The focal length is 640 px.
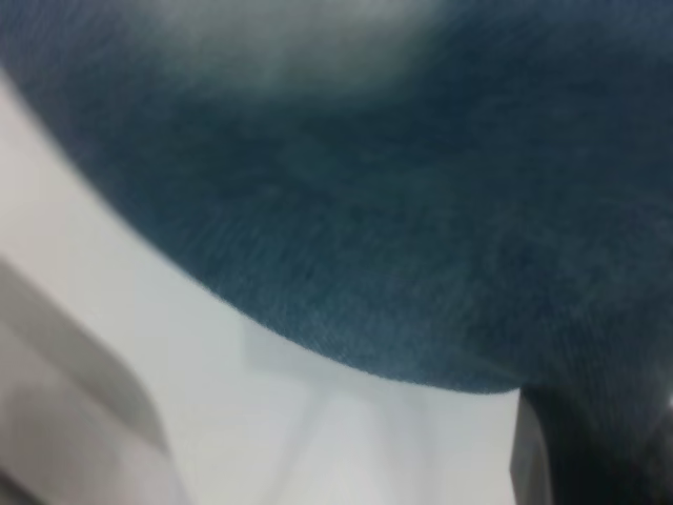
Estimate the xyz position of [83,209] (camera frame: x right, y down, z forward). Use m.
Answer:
(-0.083, -0.016, 0.215)

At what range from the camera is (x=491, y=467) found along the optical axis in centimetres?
23.4

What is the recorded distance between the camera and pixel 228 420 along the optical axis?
0.751ft

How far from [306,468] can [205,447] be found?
1.47 inches

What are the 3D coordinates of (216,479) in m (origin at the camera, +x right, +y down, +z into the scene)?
(-0.042, 0.080, 0.233)

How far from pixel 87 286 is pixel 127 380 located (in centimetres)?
3.6

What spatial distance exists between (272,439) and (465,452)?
0.229 feet

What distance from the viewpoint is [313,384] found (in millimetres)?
231

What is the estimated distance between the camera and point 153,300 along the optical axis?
222 millimetres

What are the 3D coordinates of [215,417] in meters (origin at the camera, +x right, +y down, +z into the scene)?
(-0.041, 0.057, 0.228)

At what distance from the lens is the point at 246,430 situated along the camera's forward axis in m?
0.230

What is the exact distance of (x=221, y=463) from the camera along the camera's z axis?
23.2 cm

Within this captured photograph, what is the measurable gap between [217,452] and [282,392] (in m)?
0.032

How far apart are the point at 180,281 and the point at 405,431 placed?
0.320ft

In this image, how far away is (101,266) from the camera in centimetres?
22.0

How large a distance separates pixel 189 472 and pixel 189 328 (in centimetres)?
5.6

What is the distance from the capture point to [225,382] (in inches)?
8.94

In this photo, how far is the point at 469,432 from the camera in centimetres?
23.4
